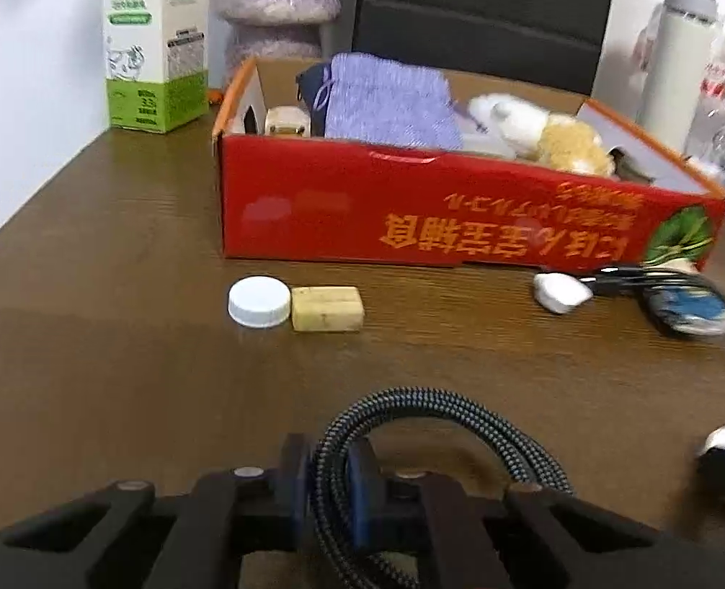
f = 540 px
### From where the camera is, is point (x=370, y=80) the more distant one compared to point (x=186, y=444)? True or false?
true

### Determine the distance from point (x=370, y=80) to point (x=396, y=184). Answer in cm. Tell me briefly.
~13.6cm

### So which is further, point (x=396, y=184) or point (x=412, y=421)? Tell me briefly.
Probably point (x=396, y=184).

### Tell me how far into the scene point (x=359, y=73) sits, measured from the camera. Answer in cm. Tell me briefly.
Somewhere near 36.1cm.

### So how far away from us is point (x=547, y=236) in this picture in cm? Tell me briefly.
29.3cm or so.

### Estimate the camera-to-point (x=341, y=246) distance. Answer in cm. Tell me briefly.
Close to 28.5cm.

